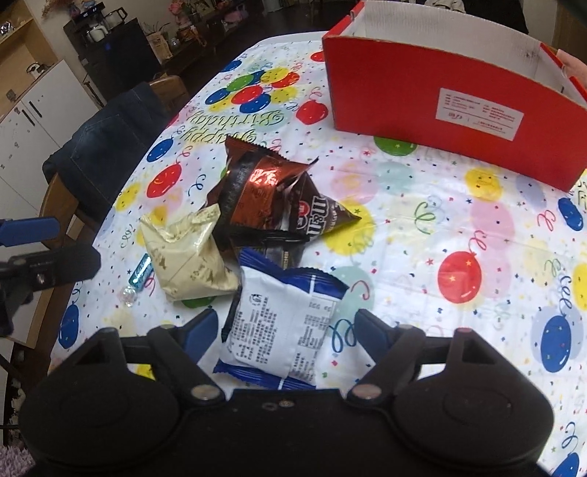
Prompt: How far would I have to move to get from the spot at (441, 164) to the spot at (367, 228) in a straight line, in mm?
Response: 105 millimeters.

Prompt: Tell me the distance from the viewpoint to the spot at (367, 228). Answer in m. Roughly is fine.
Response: 0.21 meters.

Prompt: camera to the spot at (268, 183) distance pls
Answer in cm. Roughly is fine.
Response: 18 centimeters.

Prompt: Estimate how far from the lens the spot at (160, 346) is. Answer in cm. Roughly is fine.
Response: 8 centimeters.

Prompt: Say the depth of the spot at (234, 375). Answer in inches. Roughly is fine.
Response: 6 inches.

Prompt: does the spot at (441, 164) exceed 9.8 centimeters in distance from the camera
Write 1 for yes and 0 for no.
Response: 1

